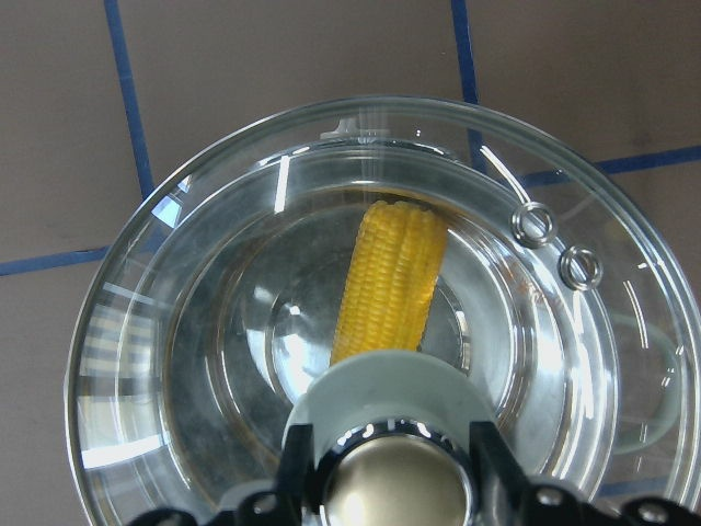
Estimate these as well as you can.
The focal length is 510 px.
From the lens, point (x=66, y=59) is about 36.4 cm away.
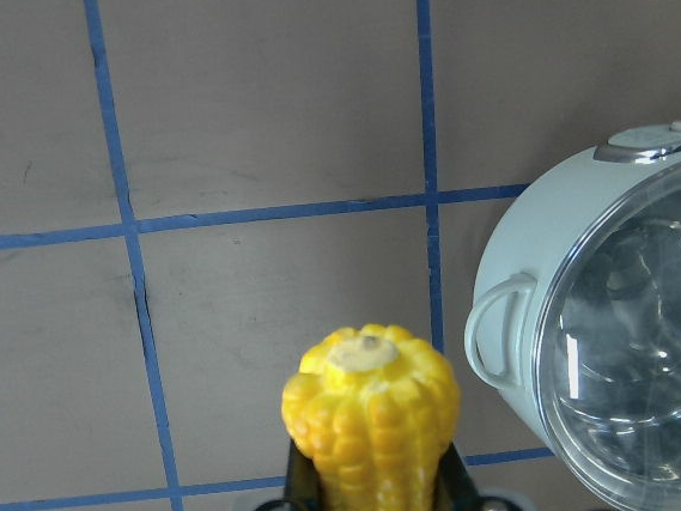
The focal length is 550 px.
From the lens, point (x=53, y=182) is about 42.2 cm away.
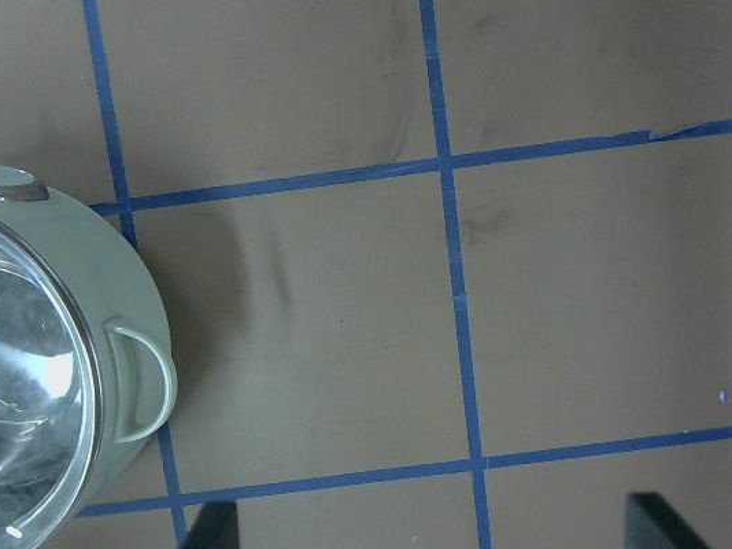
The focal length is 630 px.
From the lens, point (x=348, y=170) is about 47.3 cm away.
